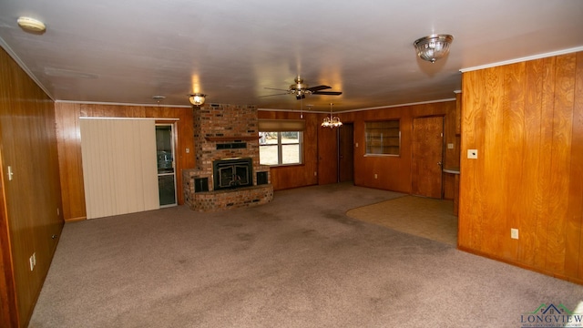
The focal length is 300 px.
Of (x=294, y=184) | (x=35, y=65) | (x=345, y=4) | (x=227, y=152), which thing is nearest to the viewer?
(x=345, y=4)

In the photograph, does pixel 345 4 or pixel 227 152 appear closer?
pixel 345 4

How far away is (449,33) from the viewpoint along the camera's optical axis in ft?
7.82

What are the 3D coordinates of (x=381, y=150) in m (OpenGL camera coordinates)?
(2.60, 0.38, -8.59)

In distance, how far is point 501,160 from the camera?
3.46m

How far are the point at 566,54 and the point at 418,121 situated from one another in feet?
14.7

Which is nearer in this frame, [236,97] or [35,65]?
[35,65]

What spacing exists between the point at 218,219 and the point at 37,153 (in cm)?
289

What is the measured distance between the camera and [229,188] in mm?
6805

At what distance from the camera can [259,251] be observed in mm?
4016

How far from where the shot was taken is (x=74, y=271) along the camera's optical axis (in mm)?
3486

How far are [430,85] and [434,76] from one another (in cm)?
78

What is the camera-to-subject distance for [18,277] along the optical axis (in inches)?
95.3

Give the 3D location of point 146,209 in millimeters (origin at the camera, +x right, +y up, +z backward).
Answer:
(-3179, -987, -6500)

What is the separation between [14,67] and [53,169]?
2519 mm

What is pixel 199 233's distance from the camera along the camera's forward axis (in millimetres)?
4793

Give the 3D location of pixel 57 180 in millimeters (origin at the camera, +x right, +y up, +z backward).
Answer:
(-4092, -295, -5203)

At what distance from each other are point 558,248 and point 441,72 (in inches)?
92.7

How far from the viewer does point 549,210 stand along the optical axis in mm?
3154

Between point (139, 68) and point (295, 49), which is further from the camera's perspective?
point (139, 68)

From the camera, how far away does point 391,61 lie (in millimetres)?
3234

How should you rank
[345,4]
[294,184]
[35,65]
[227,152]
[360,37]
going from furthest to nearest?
1. [294,184]
2. [227,152]
3. [35,65]
4. [360,37]
5. [345,4]

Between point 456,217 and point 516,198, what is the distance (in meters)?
2.17
